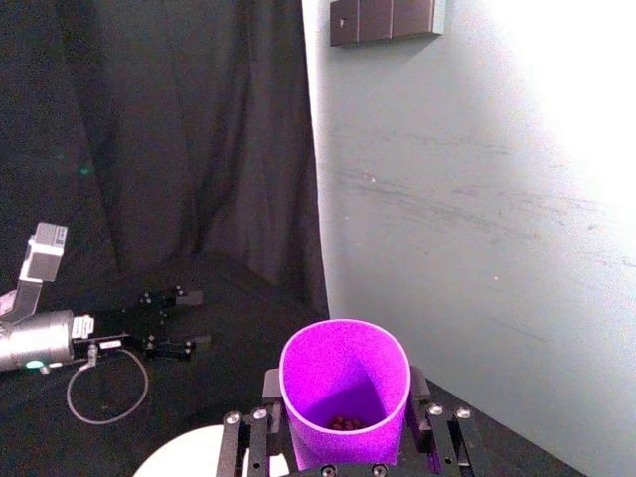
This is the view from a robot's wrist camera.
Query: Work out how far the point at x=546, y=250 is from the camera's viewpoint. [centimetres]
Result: Around 65.4 centimetres.
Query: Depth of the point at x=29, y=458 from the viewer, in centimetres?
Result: That's 42.8 centimetres.
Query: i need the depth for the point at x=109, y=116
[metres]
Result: The point at x=109, y=116 sits about 0.772 metres away.
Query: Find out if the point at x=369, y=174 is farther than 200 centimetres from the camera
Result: no
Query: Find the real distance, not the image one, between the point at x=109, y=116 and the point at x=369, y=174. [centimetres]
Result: They're about 56.0 centimetres apart.
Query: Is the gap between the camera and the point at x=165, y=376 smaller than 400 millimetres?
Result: no
